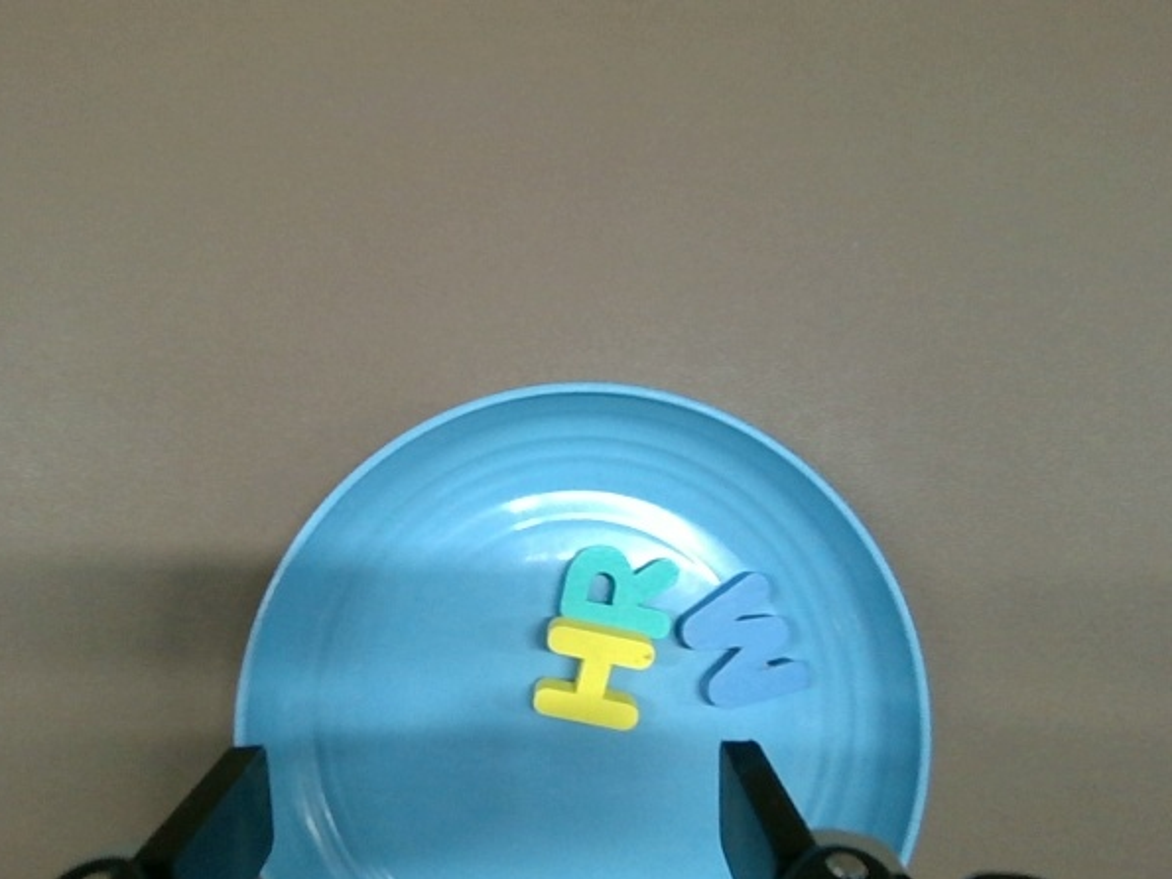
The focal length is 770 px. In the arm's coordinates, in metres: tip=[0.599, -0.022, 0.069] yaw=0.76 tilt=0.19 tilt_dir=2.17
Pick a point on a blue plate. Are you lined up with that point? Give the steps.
Blue plate: at (448, 812)
Going straight down, the gripper lands at: (501, 689)
Offset right in the picture ≈ -0.015 m
Offset up in the picture ≈ -0.036 m
Picture right, in the arm's axes = (cos(yaw), sin(yaw)) = (cos(0.76), sin(0.76)) = (0.725, 0.689)
Picture up, in the arm's axes = (-sin(yaw), cos(yaw)) = (-0.689, 0.725)
Move = offset right × picture right + offset up × picture up = -0.015 × (0.725, 0.689) + (-0.036) × (-0.689, 0.725) = (0.014, -0.036) m
Goal = tip + move = (0.599, -0.022) + (0.014, -0.036) = (0.613, -0.058) m
Distance to move = √(0.014² + (-0.036)²) = 0.039 m
Lined up (within 0.02 m)? 0.039 ≥ 0.02, so no
